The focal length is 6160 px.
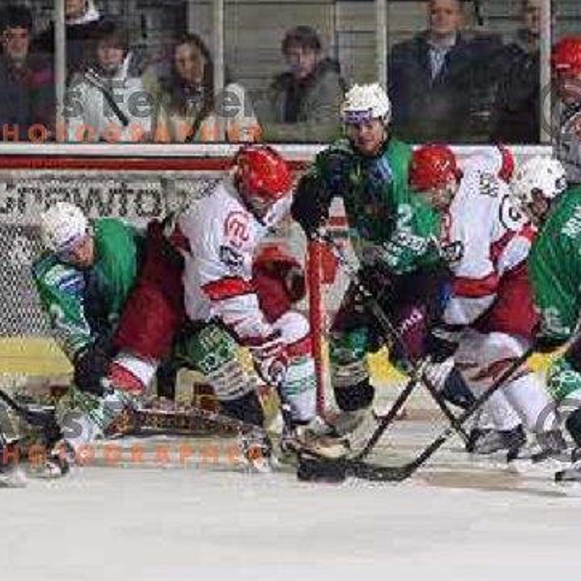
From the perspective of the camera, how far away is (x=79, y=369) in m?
15.3

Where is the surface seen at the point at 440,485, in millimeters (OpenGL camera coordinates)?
(366, -476, -15041)

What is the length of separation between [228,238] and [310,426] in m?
0.87

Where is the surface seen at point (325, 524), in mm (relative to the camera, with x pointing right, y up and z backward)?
(78, -527, -13898)

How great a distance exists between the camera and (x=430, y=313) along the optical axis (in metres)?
15.6

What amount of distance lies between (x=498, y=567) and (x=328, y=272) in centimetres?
493

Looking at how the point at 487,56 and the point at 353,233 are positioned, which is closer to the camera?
the point at 353,233

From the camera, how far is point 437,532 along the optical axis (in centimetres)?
1367

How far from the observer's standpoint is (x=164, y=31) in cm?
1922

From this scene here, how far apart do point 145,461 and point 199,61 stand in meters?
3.40

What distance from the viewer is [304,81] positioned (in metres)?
19.1

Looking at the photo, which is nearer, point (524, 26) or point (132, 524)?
point (132, 524)

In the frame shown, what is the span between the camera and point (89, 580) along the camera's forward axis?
41.0ft

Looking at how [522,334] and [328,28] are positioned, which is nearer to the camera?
[522,334]

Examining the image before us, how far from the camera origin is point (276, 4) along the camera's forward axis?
19.2 meters

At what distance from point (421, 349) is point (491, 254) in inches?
11.8

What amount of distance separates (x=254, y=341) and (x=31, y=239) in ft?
11.2

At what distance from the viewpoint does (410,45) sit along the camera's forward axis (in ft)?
63.1

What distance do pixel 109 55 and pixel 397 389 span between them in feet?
5.39

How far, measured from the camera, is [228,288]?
15012 mm

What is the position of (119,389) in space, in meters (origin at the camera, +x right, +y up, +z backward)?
(-0.42, -0.25, -15.30)
